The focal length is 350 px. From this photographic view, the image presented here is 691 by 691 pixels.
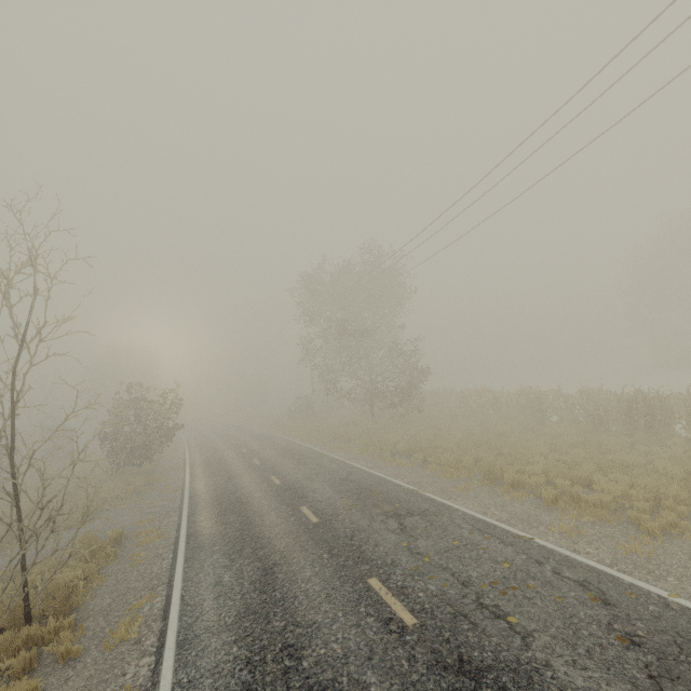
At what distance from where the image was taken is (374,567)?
721cm

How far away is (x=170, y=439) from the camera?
22391mm

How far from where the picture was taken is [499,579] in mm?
6262

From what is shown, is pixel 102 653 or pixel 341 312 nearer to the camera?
pixel 102 653

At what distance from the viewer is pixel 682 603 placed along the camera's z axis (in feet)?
17.0

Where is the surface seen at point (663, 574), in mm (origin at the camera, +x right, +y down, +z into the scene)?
(5579, 4026, 6062)

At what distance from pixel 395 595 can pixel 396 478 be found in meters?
7.39

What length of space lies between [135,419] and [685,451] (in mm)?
26767

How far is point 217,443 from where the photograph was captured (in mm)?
30203

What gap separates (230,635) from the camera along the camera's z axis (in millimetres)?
5977

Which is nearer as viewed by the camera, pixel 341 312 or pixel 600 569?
pixel 600 569

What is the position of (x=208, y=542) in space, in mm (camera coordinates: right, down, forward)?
(-3944, 5690, 9977)

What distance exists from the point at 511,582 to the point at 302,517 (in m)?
6.15

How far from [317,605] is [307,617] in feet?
1.03

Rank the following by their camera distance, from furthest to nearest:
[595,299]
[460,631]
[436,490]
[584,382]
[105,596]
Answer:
[595,299], [584,382], [436,490], [105,596], [460,631]

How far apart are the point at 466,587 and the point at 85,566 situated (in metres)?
10.8

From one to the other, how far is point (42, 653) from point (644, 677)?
9.88 meters

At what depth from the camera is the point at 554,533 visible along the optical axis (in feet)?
25.9

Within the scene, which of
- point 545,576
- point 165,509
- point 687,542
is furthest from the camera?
point 165,509

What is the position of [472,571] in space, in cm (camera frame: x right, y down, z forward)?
(242, 431, 659)

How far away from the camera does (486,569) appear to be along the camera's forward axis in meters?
6.61

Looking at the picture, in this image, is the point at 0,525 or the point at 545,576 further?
the point at 0,525
